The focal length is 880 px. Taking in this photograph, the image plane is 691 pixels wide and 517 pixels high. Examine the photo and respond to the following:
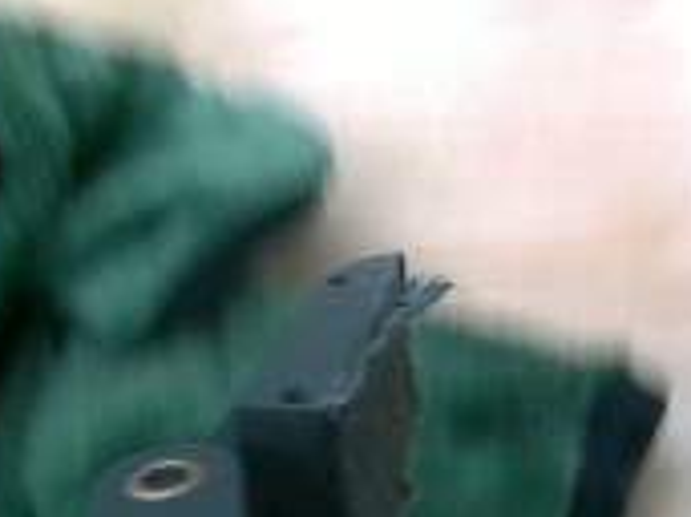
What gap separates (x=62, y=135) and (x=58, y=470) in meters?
0.075

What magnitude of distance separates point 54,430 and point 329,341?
0.401 feet

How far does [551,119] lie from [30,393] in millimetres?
148

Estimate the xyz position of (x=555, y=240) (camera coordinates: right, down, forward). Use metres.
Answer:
(0.052, -0.005, 0.214)

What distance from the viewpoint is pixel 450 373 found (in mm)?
171

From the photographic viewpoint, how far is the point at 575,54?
0.263 metres

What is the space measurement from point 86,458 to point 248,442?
12.0 cm

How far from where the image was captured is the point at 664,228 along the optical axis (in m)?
0.204

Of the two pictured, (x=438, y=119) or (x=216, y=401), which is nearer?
(x=216, y=401)

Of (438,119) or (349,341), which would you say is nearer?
(349,341)

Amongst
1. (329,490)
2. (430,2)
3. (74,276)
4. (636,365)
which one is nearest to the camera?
(329,490)

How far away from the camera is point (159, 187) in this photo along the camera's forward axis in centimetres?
21.4

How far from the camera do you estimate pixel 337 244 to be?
9.47 inches

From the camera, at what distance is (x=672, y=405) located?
17.1 centimetres

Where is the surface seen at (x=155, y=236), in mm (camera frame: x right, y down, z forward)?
(-40, -5, 208)

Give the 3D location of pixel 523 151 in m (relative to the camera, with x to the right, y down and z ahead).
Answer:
(0.050, -0.030, 0.241)

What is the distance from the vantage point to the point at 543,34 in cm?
27.4

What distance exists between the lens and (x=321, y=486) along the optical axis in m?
0.073

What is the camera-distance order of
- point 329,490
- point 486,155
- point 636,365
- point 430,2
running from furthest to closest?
1. point 430,2
2. point 486,155
3. point 636,365
4. point 329,490

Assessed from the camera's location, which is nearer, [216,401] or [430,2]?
[216,401]

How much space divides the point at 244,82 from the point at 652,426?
0.199m

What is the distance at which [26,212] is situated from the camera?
21.0 cm
